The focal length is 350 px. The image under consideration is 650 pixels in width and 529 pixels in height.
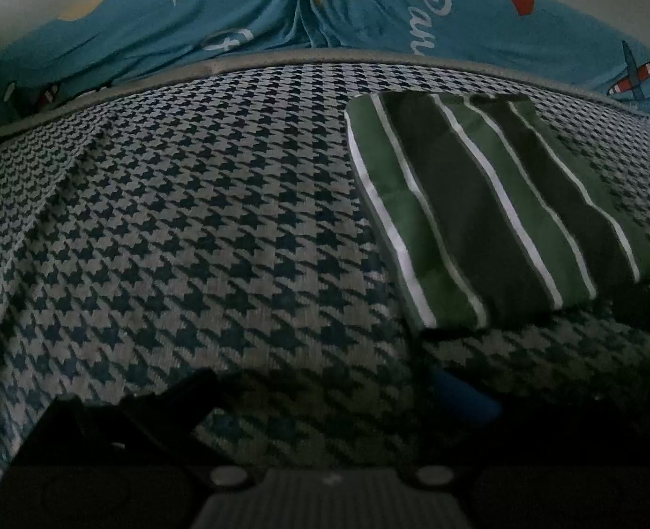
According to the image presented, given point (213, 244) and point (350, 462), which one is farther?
point (213, 244)

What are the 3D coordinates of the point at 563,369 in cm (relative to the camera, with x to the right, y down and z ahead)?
(12.2, 5.1, 14.2)

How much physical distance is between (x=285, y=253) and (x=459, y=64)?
420mm

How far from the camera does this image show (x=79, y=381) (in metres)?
0.141

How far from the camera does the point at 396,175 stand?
218 mm

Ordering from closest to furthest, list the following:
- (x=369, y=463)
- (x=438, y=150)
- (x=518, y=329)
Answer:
(x=369, y=463)
(x=518, y=329)
(x=438, y=150)

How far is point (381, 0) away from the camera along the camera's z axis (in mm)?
383

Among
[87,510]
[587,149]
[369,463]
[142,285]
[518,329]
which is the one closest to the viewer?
[87,510]

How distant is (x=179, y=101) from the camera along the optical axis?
13.68 inches

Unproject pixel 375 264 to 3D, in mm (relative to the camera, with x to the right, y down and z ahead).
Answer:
(28, 0, 190)

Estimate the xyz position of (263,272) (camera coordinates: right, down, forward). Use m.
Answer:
(-0.034, 0.004, 0.191)

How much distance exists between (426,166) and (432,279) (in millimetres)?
91

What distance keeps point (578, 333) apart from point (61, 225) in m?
0.372

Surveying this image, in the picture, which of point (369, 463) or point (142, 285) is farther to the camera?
point (142, 285)

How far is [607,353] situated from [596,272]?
0.156 ft

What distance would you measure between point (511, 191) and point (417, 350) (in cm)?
11.3

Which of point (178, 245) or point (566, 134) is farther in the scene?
point (566, 134)

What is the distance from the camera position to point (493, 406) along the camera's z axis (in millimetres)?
88

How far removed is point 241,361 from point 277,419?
33mm

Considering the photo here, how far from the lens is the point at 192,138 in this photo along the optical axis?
0.292 m

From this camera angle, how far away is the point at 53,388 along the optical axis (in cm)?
13.7

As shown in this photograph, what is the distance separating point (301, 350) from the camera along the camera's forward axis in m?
0.156

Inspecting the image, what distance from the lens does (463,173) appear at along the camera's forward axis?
0.200 meters
